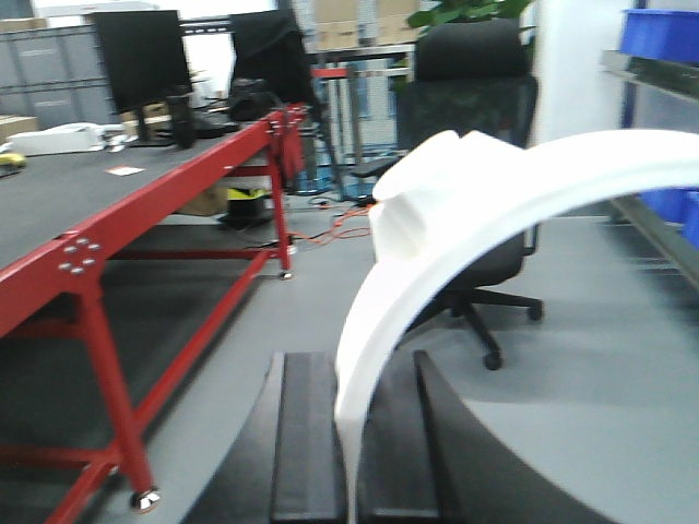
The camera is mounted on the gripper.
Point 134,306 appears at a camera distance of 250 centimeters.
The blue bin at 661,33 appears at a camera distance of 191 centimeters.
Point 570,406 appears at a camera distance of 162 centimeters.
